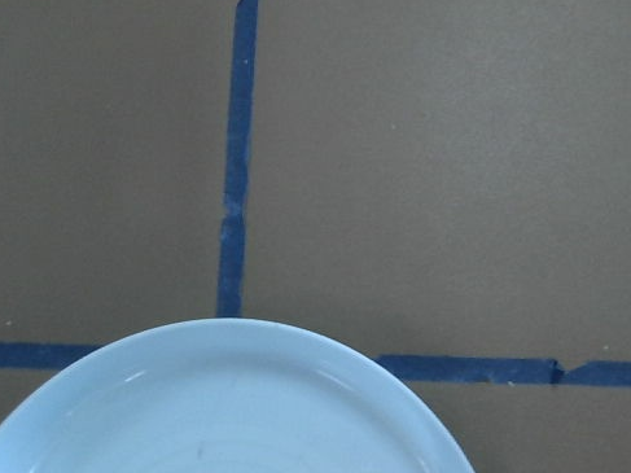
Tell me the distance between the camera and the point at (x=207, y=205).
~245 mm.
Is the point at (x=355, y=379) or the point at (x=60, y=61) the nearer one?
The point at (x=355, y=379).
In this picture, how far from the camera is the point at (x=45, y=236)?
~243 mm.
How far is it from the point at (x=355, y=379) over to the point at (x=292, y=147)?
~100 mm.
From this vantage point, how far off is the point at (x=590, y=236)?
~238 mm.
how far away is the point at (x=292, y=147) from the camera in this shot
~252 mm.
